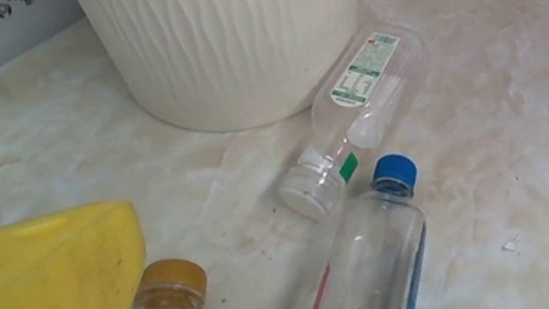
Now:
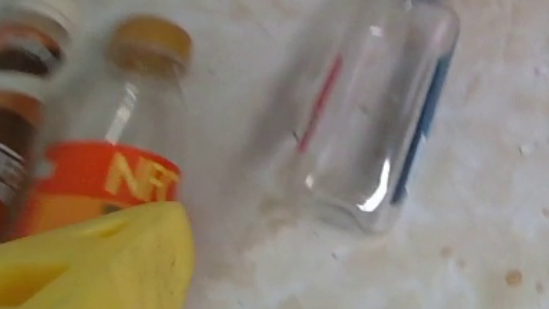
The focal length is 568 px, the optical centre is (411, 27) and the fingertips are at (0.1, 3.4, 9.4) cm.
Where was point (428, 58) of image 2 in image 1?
[406, 253]
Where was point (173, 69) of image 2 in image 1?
[192, 304]
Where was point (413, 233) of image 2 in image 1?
out of view
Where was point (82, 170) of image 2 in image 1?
out of view
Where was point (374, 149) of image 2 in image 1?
out of view
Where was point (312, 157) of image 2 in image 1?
out of view
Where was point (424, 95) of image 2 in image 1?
[408, 287]
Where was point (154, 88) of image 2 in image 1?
out of view
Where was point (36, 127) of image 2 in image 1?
out of view
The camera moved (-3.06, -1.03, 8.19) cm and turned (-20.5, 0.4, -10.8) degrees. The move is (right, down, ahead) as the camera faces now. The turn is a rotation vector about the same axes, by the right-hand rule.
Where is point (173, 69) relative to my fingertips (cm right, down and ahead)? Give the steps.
Same point in image 1: (192, 304)
Lens distortion: small, but the parallax is too slight for a reliable depth
Depth by eye ≈ 29.1 cm
Right of the camera = (x - centre x) · depth / focal length = (173 - 411) · 29.1 / 568 = -12.2 cm
Down from the camera = (y - centre y) · depth / focal length = (69 - 27) · 29.1 / 568 = 2.2 cm
Offset = (right, down, depth) - fingertips = (-12.2, 2.2, 29.1) - (0.1, 3.4, 9.4) = (-12.3, -1.2, 19.7) cm
Between the fingers? no
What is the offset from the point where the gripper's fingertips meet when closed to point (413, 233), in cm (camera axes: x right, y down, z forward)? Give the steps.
Same point in image 1: out of view, so can't triangulate
Depth by eye ≈ 28.8 cm
Right of the camera = (x - centre x) · depth / focal length = (413 - 411) · 28.8 / 568 = 0.1 cm
Down from the camera = (y - centre y) · depth / focal length = (233 - 27) · 28.8 / 568 = 10.4 cm
Offset = (right, down, depth) - fingertips = (0.1, 10.4, 28.8) - (0.1, 3.4, 9.4) = (0.0, 7.0, 19.4) cm
Between the fingers? no
